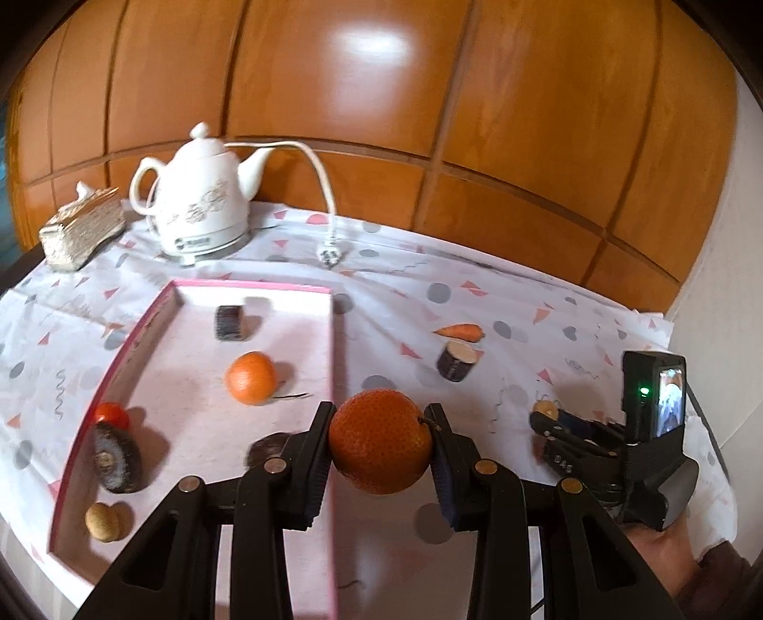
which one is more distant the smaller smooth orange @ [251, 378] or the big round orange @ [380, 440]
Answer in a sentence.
Comparing the smaller smooth orange @ [251, 378] with the big round orange @ [380, 440], the object at greater depth is the smaller smooth orange.
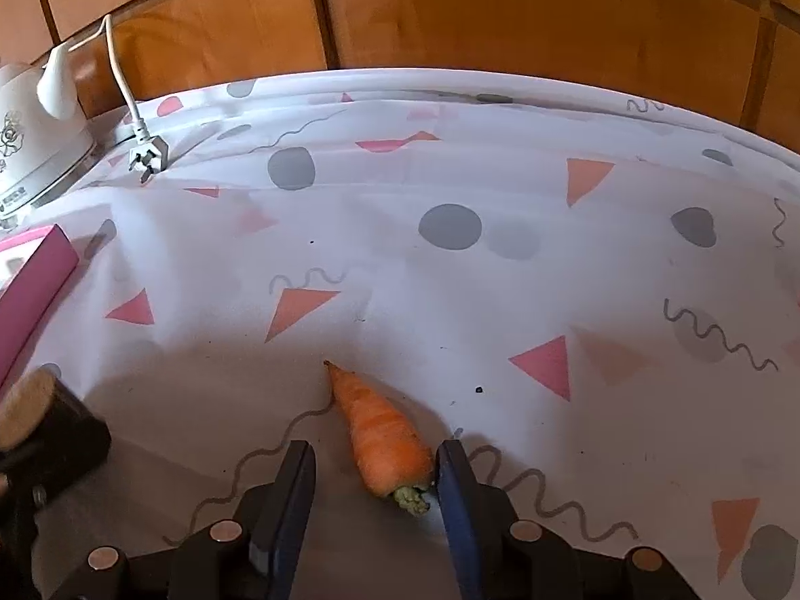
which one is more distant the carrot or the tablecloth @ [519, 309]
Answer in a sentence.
Comparing the carrot with the tablecloth, the object at greater depth is the tablecloth.
